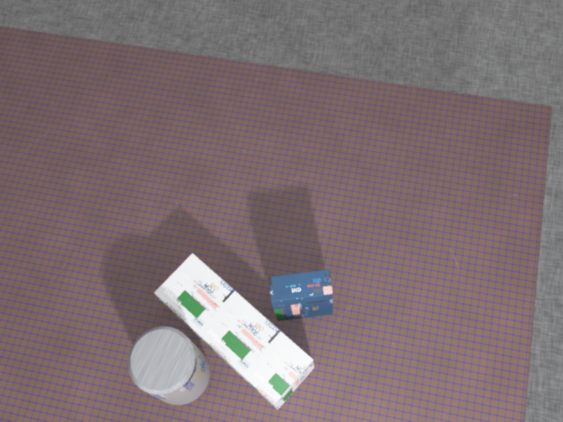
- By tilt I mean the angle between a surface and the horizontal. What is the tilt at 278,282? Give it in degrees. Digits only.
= 0
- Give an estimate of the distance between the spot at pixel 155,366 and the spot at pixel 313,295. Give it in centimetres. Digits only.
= 19
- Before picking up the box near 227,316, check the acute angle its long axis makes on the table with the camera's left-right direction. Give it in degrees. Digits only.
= 42
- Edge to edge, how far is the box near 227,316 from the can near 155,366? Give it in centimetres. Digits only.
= 1
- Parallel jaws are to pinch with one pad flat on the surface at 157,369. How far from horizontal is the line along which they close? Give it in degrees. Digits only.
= 90
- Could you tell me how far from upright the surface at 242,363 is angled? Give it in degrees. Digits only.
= 90
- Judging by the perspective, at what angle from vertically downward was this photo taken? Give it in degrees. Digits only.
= 22
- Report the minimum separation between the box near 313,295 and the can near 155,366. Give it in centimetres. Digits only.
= 10
